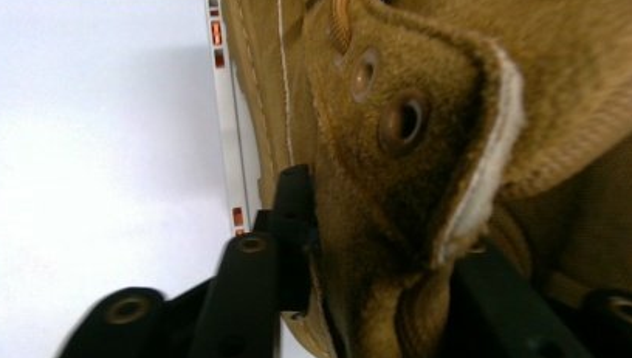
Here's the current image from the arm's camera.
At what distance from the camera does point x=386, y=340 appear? 6.1 centimetres
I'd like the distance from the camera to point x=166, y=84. 32.5 centimetres
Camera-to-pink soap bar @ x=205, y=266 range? pink soap bar not found
